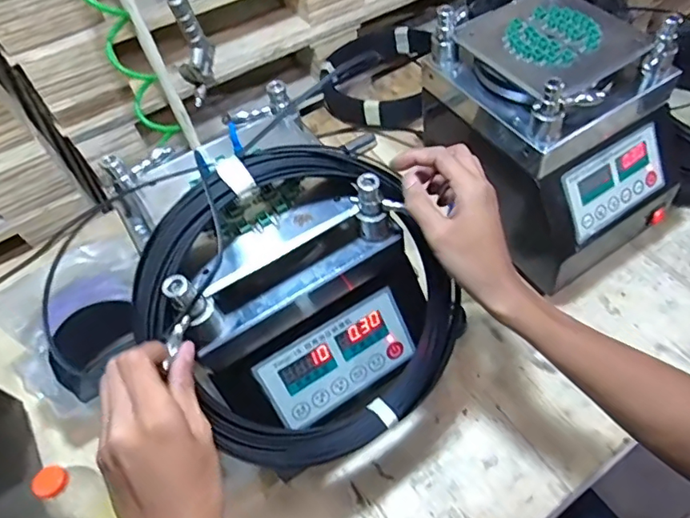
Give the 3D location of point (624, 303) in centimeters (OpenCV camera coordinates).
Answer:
(38.0, 6.1, 67.2)

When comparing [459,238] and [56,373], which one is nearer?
[459,238]

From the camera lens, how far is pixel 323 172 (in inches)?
18.47

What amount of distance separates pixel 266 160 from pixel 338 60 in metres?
0.770

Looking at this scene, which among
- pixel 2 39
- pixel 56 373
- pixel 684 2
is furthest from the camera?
pixel 684 2

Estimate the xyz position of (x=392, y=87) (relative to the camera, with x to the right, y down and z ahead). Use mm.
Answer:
(94, -327, 993)

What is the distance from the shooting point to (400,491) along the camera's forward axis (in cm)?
58.1

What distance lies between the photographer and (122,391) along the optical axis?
13.95 inches

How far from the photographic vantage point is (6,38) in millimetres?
773

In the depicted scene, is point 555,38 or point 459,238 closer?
point 459,238

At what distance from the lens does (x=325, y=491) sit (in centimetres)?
59.5

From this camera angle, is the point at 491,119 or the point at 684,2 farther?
the point at 684,2

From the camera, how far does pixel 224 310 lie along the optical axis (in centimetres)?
47.8

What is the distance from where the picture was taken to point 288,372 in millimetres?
509

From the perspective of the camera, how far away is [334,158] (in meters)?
0.465

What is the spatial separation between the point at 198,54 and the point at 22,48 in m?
0.294

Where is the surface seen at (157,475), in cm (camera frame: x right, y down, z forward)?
(-11.7, 13.7, 34.8)

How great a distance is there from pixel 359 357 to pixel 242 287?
5.48 inches

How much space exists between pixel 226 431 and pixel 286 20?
32.79 inches

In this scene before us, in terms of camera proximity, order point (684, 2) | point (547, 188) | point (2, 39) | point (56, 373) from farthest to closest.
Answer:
1. point (684, 2)
2. point (2, 39)
3. point (56, 373)
4. point (547, 188)

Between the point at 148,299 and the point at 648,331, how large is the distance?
590 millimetres

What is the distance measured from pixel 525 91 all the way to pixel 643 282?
0.340m

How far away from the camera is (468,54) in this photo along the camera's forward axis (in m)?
0.619
